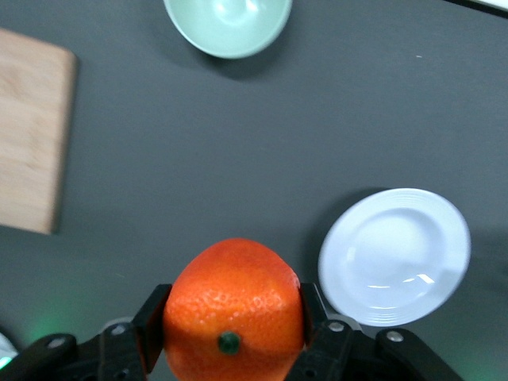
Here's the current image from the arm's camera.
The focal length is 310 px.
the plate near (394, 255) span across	224 mm.
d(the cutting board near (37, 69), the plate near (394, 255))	539 mm.
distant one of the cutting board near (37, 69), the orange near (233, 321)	The cutting board.
